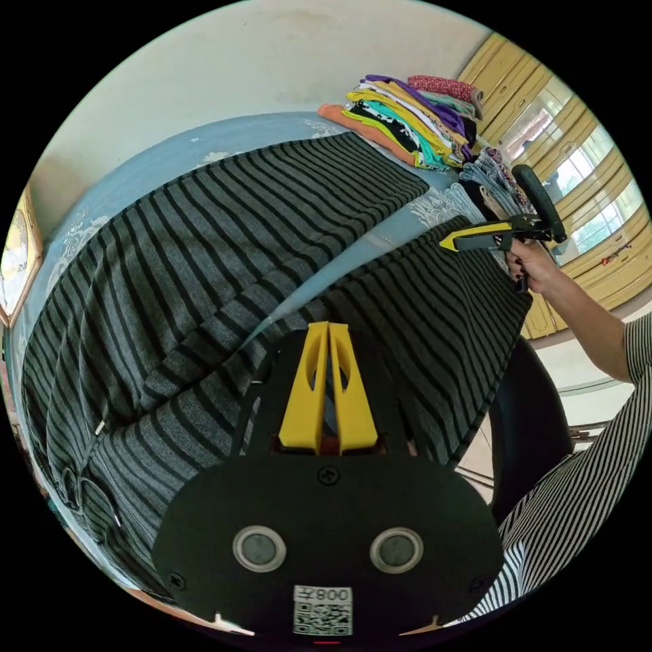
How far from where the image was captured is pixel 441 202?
45.2 cm

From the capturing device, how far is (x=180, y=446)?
0.142 m

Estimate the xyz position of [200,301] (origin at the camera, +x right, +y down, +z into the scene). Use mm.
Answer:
(-156, -38, 200)

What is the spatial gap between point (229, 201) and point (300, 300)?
0.232 metres

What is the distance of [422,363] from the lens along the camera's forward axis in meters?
0.248

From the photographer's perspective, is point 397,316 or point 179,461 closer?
point 179,461

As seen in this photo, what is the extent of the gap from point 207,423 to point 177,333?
0.357ft

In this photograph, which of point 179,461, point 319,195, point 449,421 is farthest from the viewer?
point 319,195

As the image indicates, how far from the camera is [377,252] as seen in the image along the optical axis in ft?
1.015

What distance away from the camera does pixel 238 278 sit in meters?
0.225

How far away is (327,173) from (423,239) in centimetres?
25.3

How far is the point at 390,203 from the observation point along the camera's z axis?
1.127 feet

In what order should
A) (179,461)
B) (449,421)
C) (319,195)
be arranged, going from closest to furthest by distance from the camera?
(179,461) → (449,421) → (319,195)

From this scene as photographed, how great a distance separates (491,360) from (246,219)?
507 millimetres

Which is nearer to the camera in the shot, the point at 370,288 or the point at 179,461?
the point at 179,461

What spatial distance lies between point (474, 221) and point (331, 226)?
569mm

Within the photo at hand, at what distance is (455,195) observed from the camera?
46.6cm

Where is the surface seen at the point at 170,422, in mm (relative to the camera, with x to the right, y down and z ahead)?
(-166, 95, 144)

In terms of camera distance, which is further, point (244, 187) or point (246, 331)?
point (244, 187)

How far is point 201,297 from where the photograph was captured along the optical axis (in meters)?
0.202

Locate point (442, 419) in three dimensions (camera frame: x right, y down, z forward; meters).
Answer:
(0.163, 0.125, 0.227)

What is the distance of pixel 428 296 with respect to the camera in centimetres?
28.6

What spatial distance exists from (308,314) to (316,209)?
0.205 meters
